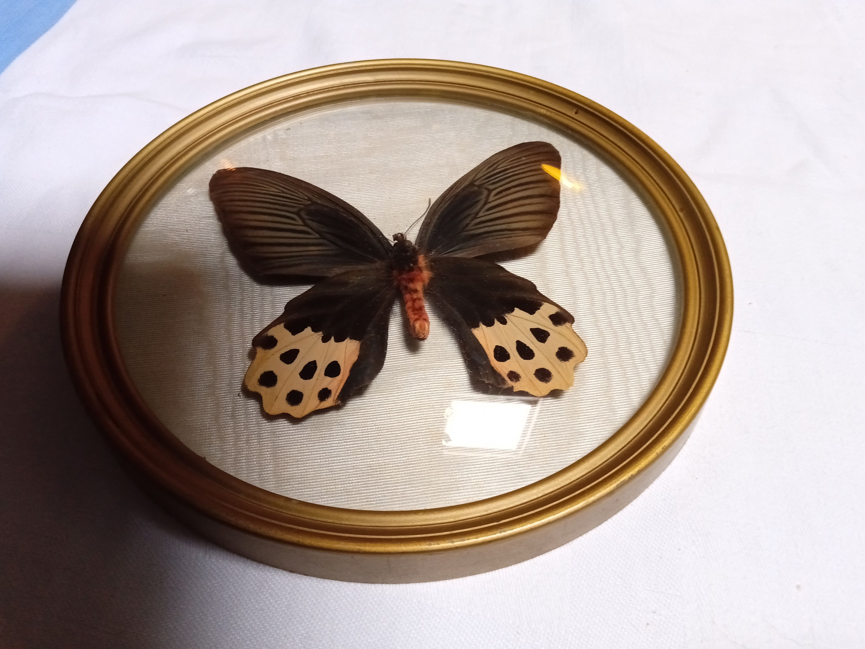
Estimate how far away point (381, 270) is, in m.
0.184
